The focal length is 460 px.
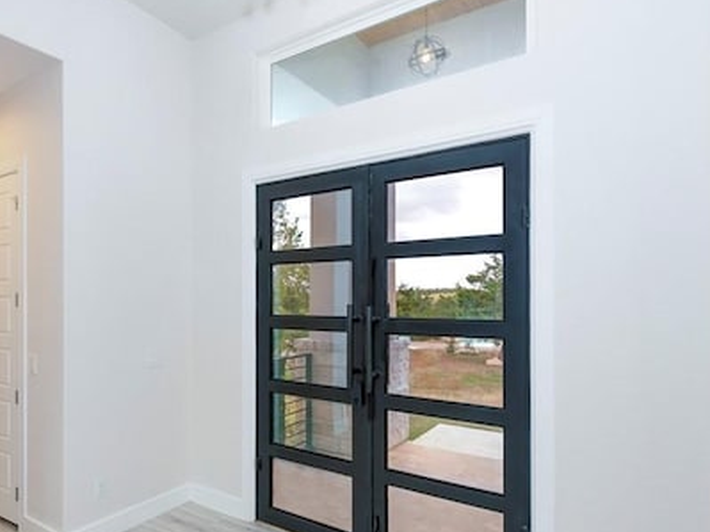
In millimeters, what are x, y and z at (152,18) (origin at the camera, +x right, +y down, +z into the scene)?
(-1431, -1714, 3192)

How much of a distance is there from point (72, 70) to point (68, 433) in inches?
85.3

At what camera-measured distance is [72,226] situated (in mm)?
2589

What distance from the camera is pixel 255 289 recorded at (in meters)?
3.11

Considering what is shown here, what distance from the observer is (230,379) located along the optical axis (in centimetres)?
314

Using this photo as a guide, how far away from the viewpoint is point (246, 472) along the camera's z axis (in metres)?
3.00

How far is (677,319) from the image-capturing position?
1.99m

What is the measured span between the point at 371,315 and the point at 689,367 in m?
1.40

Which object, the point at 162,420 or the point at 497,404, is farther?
the point at 162,420

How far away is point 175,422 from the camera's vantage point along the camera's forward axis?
3.18 meters

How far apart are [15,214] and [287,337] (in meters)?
1.98

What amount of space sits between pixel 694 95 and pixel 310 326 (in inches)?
82.1

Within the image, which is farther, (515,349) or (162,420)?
(162,420)

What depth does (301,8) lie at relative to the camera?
303cm

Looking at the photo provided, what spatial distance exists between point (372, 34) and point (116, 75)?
1651mm

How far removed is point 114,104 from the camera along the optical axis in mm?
2905

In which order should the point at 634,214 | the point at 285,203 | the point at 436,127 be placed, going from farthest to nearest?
the point at 285,203
the point at 436,127
the point at 634,214

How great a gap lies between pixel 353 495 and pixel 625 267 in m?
1.84

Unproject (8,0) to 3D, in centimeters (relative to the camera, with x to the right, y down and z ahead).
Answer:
(-187, -142, 237)

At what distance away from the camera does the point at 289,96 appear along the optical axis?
3.19 metres

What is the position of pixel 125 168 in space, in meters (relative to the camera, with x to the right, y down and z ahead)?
(-1.53, -0.64, 2.94)

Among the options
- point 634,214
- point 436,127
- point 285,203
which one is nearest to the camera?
point 634,214

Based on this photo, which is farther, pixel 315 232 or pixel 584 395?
pixel 315 232
